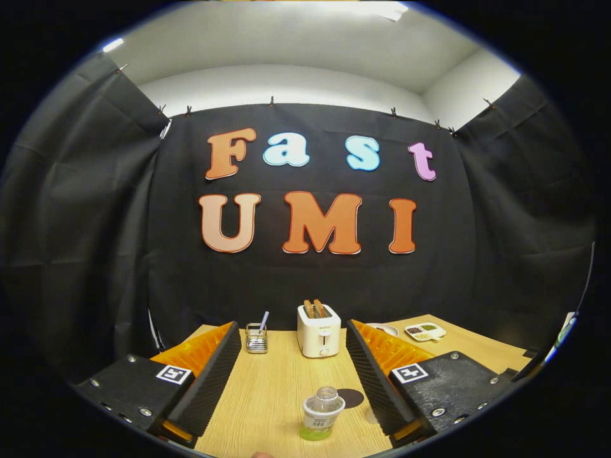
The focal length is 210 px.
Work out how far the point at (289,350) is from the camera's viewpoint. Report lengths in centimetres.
58.6
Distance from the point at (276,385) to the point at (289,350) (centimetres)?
20.8
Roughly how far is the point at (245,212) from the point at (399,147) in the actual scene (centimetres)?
96.2
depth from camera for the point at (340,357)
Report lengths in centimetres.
53.3
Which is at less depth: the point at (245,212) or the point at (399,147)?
point at (245,212)
